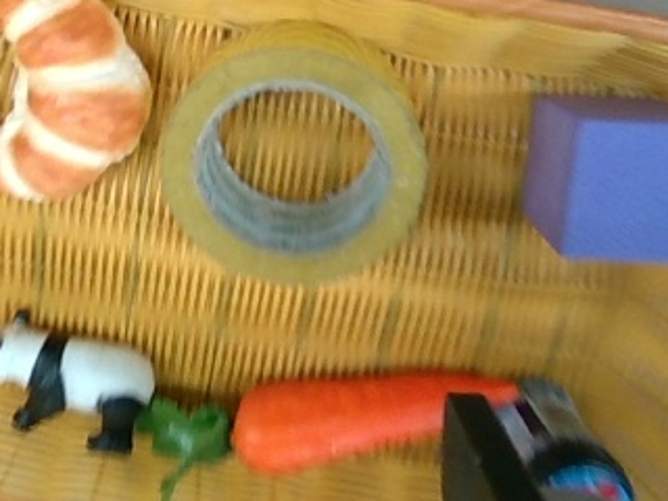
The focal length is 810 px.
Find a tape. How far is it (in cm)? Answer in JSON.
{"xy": [259, 234], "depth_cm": 36.6}
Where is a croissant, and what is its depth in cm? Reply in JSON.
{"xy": [78, 113], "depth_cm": 34.6}
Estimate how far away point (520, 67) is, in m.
0.379
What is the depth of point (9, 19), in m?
0.355
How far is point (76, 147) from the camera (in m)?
0.352
